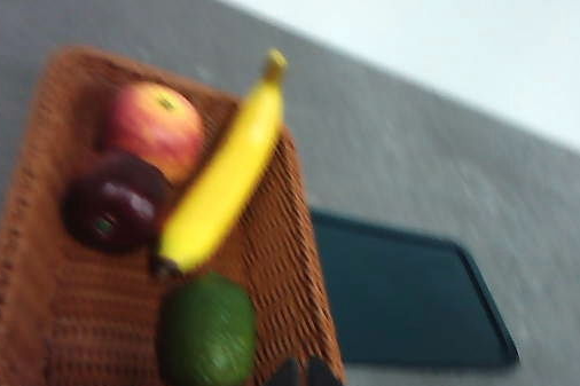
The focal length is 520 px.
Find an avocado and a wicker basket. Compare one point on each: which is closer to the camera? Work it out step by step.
Avocado: pixel (205, 337), depth ≈ 29.6 cm
Wicker basket: pixel (8, 363), depth ≈ 24.3 cm
Depths: 24.3 < 29.6
Answer: wicker basket
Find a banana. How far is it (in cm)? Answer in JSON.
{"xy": [220, 173], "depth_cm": 38.7}
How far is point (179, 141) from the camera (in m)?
0.368
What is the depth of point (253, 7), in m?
0.707
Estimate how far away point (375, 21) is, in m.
0.753
